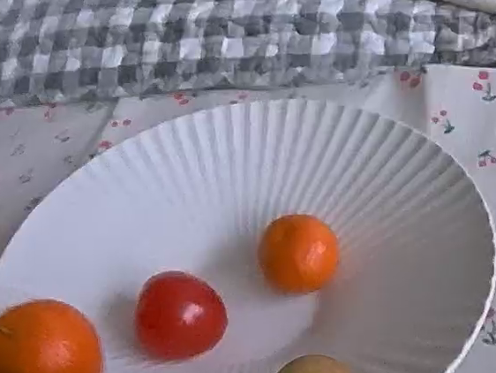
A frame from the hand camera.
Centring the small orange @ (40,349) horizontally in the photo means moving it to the right.
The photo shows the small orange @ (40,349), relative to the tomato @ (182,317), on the left.
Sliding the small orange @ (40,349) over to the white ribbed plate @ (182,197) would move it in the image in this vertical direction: up.
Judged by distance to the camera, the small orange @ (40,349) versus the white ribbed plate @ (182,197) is closer.
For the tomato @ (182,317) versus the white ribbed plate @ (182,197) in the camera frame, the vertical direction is down.
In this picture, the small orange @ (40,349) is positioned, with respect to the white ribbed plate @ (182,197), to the left.
